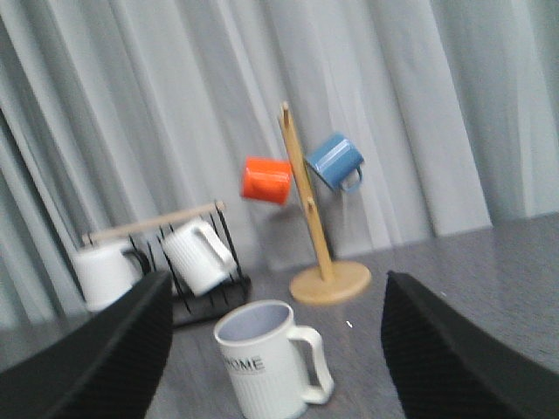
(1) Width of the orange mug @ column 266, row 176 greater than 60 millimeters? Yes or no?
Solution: yes
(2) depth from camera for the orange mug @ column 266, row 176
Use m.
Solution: roughly 0.674 meters
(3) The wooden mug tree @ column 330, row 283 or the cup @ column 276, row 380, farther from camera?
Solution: the wooden mug tree
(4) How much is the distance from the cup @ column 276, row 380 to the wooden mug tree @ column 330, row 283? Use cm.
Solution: roughly 29.1 centimeters
